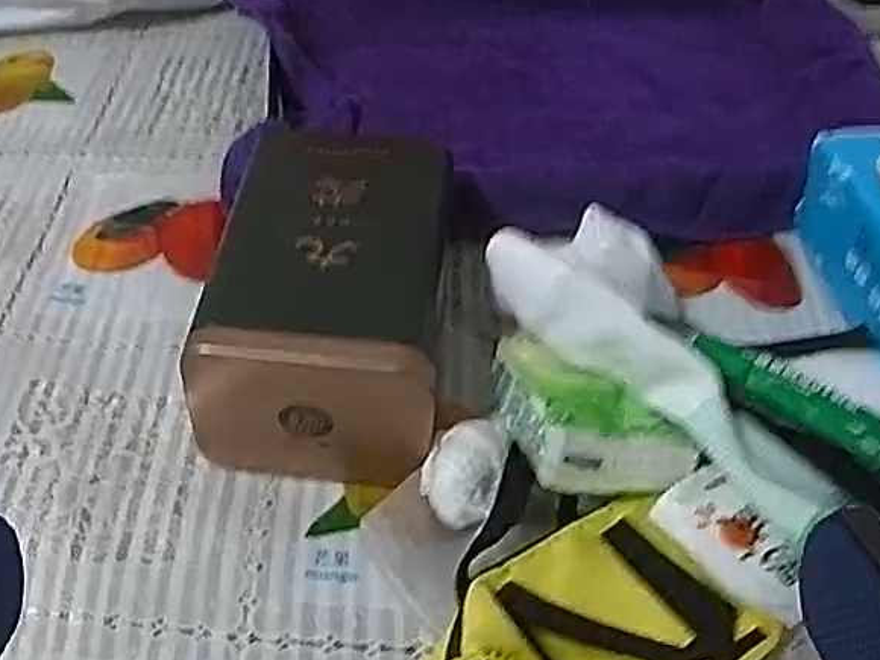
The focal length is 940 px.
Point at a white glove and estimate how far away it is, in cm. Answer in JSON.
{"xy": [606, 293], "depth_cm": 29.5}
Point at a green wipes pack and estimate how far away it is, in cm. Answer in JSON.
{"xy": [581, 416], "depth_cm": 28.4}
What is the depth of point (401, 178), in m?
0.35
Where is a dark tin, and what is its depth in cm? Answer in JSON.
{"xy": [314, 301], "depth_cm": 29.7}
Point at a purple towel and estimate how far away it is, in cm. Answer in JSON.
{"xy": [565, 91], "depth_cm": 50.4}
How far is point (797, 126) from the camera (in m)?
0.48
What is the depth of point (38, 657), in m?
0.26
